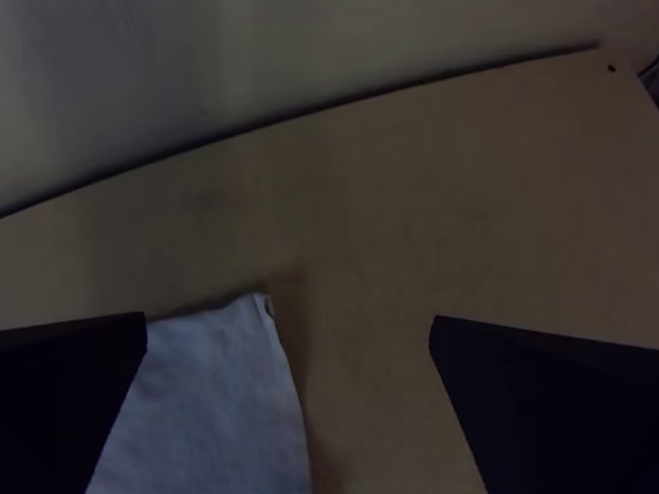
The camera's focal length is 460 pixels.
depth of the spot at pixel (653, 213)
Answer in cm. 23.1cm.
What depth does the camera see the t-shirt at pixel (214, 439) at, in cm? 21.4cm.
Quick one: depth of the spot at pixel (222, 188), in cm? 25.7cm.
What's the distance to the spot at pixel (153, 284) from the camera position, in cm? 24.2cm.
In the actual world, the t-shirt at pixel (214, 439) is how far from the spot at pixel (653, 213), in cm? 28.6cm.
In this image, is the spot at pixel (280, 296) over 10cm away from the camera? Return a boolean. True
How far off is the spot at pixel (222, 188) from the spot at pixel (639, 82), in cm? 30.2cm.
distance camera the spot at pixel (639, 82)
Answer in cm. 25.8cm.
